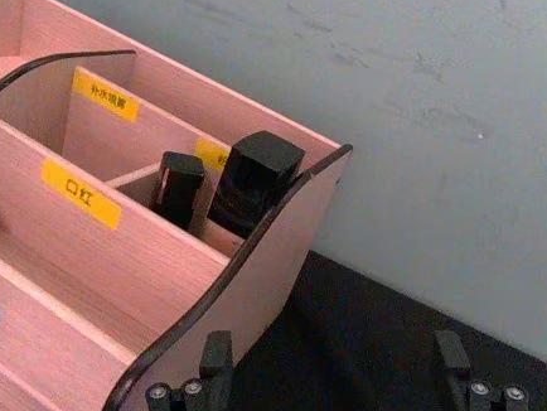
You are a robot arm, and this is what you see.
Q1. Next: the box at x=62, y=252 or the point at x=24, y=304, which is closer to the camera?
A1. Looks like the point at x=24, y=304.

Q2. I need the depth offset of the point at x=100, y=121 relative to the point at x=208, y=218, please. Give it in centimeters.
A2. Roughly 6.2 cm farther from the camera.

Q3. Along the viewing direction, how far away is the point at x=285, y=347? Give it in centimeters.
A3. 33.6 cm or so.

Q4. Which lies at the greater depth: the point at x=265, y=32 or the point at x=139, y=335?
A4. The point at x=265, y=32 is further.

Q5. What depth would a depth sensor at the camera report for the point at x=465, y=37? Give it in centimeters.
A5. Approximately 34.6 cm.

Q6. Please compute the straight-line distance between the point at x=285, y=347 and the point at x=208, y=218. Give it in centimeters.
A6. They're about 13.3 cm apart.

